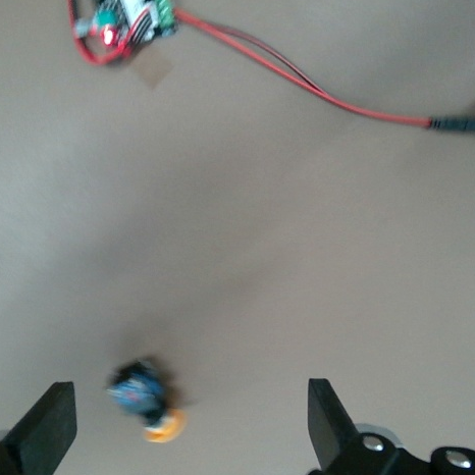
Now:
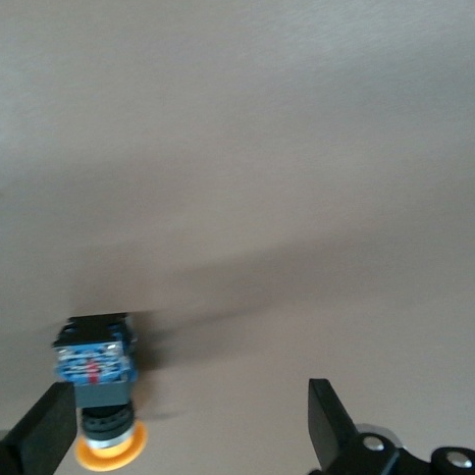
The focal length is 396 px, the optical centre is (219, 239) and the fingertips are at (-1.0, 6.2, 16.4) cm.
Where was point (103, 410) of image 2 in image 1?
[149, 411]
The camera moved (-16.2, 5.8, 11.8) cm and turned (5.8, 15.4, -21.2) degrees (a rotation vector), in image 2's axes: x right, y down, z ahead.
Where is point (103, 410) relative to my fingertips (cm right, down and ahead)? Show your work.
Match in image 1: (149, 411)
Lens distortion: small
Corrected for the turn = (149, 411) rotated by (-5.8, -15.4, 21.2) degrees = (-53, 418)
Disparity in x = -53 - 103 = -156 px
Pixels from centre = -53 - 219 = -272 px
Depth = (focal length * move right - pixels from centre * move ahead) / disparity = (396 * (-16.2) - (-272) * 11.8) / (-156) = (-6415.2 - (-3209.6)) / (-156) = -3205.6 / (-156) = 20.5 cm
Right of the camera = (x - centre x) * depth / focal length = (103 - 219) * 20.5 / 396 = -6.0 cm
Down from the camera = (y - centre y) * depth / focal length = (410 - 239) * 20.5 / 396 = 8.9 cm
Offset = (right, down, depth) - fingertips = (-6.0, 8.9, 20.5) - (-1.0, 6.2, 16.4) = (-5.0, 2.7, 4.1) cm
Between the fingers? no
